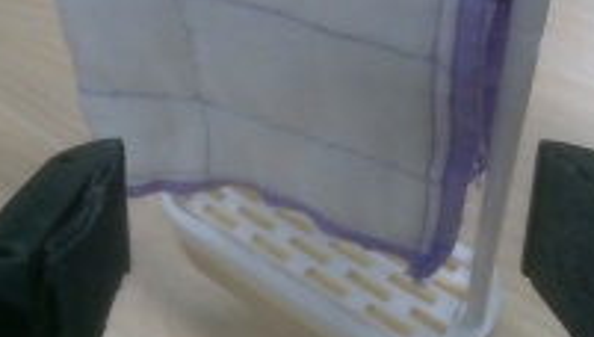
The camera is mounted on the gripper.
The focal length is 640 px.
Can you tell how far the purple hem located at (x=468, y=75) is from the camera?
Answer: approx. 15.0 cm
Need depth of the point at (x=314, y=131) from the camera.
Answer: approx. 19.3 cm
Is the point at (x=364, y=264) or is the point at (x=326, y=116) the farther one from the camera?
Answer: the point at (x=364, y=264)
Is the point at (x=512, y=140) at a shallower depth than the point at (x=492, y=305)? Return a boolean.
Answer: true
closer one? the point at (x=45, y=249) / the point at (x=13, y=149)
Answer: the point at (x=45, y=249)
